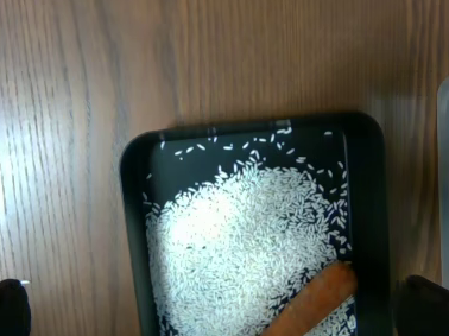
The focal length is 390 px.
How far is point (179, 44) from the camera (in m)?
0.29
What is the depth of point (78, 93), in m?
0.29
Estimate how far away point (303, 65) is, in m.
0.30
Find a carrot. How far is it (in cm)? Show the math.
Pixel: (330, 286)
Edges: (282, 311), (302, 334)
Size in the image = sqrt((302 - 282)^2 + (334 - 311)^2) = 30 px
Actual size: about 2.3 cm
Distance = focal length * actual size / size in the image = 390 * 2.3 / 30 = 29.9 cm
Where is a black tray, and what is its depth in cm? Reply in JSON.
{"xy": [354, 138], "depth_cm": 30.3}
